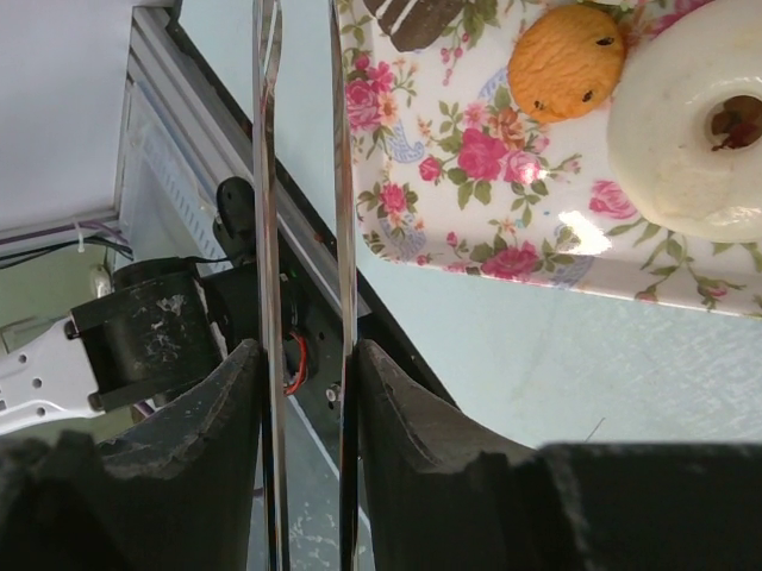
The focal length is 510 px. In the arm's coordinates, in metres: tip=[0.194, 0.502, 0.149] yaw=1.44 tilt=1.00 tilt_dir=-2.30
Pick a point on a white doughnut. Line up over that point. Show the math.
White doughnut: at (728, 195)
Going straight down, the gripper lands at: (550, 254)
Error right in the picture ≈ 0.063 m
Error up in the picture ≈ 0.041 m
Picture right, in the arm's axes = (cos(yaw), sin(yaw)) = (cos(1.44), sin(1.44)) = (0.130, 0.991)
Picture up, in the arm's axes = (-sin(yaw), cos(yaw)) = (-0.991, 0.130)
Move = error right · picture right + error up · picture up = 0.063 · (0.130, 0.991) + 0.041 · (-0.991, 0.130) = (-0.032, 0.068) m
New position = tip + move = (0.194, 0.502) + (-0.032, 0.068) = (0.162, 0.570) m
Length of the move = √((-0.032)² + 0.068²) = 0.075 m
Lined up to begin with (within 0.02 m)? 0.075 ≥ 0.02, so no
